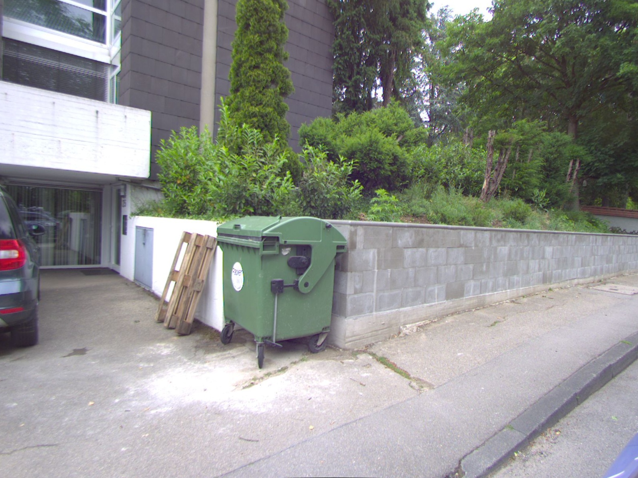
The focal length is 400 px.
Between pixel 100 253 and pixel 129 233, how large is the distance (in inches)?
103

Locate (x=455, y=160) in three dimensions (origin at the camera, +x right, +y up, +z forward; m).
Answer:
(4.32, 2.38, 12.32)

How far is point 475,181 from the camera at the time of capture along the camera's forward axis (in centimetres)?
1377

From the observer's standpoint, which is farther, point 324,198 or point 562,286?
point 562,286

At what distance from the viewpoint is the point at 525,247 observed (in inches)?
284

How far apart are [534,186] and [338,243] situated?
11154 millimetres

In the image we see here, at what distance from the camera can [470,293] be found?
20.0 feet

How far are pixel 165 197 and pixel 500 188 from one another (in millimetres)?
10490

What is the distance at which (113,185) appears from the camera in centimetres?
1002

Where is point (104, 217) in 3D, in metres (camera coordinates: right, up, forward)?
(-5.46, 0.53, 10.31)

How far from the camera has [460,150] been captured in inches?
497

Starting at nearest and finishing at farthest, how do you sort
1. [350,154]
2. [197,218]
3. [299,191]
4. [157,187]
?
[197,218]
[299,191]
[350,154]
[157,187]

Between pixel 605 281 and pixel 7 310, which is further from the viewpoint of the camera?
pixel 605 281

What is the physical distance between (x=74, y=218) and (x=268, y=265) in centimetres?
837

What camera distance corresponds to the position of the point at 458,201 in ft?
31.8

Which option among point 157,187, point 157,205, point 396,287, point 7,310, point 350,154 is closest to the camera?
point 7,310

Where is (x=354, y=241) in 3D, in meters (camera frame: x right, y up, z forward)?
(0.40, -0.03, 4.44)

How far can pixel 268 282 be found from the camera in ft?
12.6

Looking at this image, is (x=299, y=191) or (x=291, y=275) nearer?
(x=291, y=275)

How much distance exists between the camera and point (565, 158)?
550 inches

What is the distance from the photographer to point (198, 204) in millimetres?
7203

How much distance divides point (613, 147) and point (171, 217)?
18843 millimetres

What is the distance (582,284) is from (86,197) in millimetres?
13316
